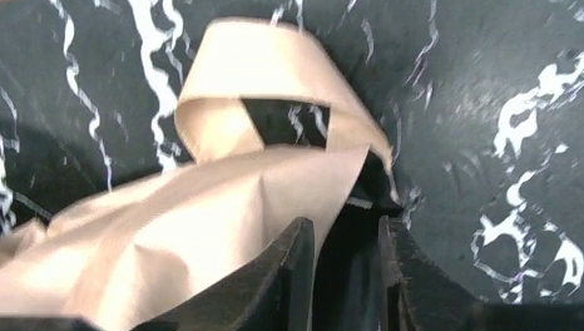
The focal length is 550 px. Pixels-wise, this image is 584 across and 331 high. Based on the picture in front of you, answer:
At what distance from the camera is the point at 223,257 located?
6.57 inches

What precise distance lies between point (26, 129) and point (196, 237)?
0.452 ft

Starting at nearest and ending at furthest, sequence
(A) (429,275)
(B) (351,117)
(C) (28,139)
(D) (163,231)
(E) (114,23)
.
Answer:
(A) (429,275) → (D) (163,231) → (B) (351,117) → (E) (114,23) → (C) (28,139)

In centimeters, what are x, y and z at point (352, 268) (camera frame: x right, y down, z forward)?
(2.9, 4.9, 25.7)

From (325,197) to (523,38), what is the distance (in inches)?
4.01

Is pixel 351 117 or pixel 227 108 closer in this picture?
pixel 351 117

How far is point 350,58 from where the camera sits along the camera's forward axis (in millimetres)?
221

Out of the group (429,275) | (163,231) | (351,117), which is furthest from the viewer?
(351,117)

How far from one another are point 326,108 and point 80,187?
0.12 metres

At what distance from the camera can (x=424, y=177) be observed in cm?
23.5

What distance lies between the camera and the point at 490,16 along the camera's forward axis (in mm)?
202

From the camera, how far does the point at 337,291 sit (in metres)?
0.26

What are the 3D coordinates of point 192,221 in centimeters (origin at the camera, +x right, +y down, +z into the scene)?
(-2.9, 1.7, 16.9)

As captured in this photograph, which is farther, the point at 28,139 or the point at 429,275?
the point at 28,139

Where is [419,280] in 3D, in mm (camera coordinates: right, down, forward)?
(23, 20, 94)

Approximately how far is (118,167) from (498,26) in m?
0.18

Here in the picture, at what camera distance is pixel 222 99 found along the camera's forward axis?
233 millimetres

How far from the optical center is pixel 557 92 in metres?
0.21

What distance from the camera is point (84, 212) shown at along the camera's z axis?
25.6 centimetres

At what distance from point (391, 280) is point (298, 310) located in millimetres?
33

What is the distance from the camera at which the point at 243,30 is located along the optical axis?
0.683 feet

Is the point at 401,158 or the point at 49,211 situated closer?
the point at 401,158

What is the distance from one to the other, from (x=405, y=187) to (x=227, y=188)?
0.10m
